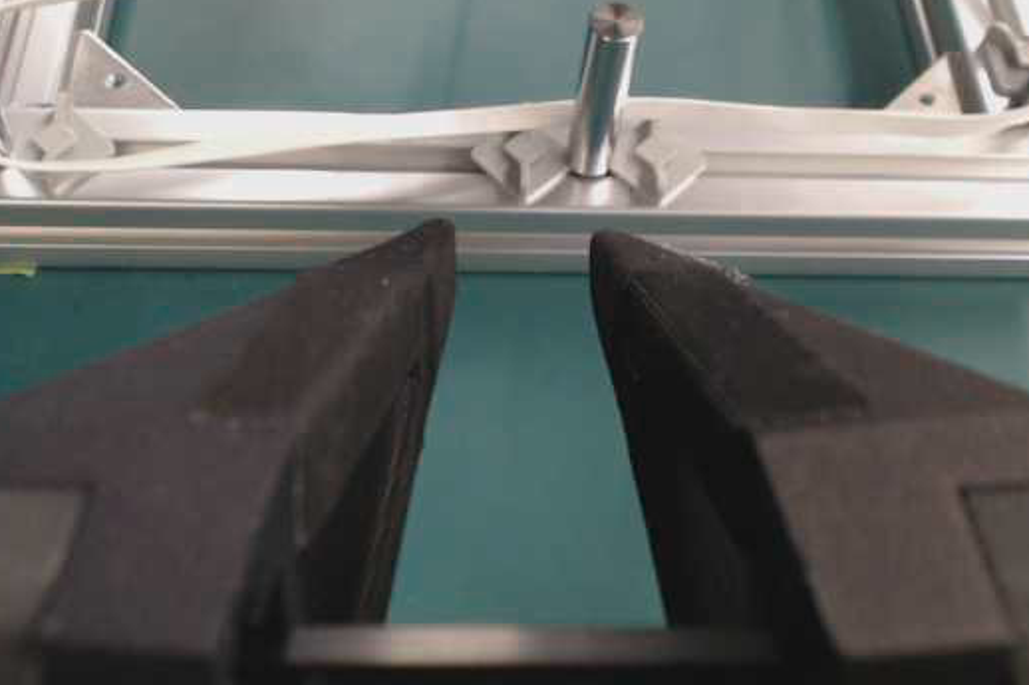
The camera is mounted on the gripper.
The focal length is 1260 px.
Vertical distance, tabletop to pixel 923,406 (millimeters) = 225
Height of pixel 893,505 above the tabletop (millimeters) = 230
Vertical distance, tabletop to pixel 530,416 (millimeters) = 0
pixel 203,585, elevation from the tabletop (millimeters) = 229
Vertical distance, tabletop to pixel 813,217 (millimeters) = 26
